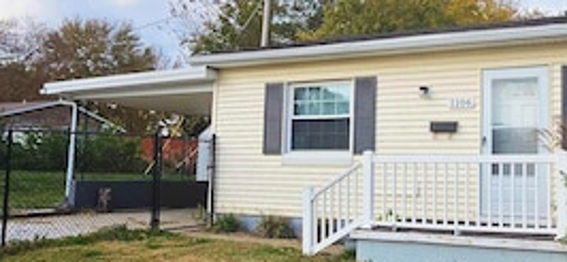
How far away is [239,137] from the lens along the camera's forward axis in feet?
27.4

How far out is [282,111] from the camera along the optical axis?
7922 millimetres

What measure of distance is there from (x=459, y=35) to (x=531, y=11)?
1785 cm

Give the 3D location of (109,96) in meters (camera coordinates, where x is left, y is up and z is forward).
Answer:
(2.80, 0.57, 10.43)

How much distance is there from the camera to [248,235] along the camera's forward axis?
7807 millimetres

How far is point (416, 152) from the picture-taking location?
6759mm

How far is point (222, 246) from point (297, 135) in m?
1.95

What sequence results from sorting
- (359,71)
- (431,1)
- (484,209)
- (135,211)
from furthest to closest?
(431,1) → (135,211) → (359,71) → (484,209)

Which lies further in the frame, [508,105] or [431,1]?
[431,1]

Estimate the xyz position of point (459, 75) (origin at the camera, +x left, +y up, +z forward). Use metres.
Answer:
(-2.13, 0.67, 6.52)

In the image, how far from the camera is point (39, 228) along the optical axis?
26.1 feet

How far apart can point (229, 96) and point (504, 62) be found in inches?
159

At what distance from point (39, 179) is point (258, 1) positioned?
1218 cm

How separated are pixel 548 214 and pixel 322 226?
2476 millimetres

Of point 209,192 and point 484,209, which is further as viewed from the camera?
point 209,192

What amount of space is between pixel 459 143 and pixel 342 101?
5.85 ft

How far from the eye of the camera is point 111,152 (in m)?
17.0

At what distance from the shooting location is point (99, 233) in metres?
7.32

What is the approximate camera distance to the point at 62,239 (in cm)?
687

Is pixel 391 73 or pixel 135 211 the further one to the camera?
pixel 135 211

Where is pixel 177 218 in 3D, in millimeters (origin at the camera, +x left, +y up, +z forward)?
(1550, -1378, 9374)

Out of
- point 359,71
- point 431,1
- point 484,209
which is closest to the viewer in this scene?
point 484,209

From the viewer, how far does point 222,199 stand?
332 inches
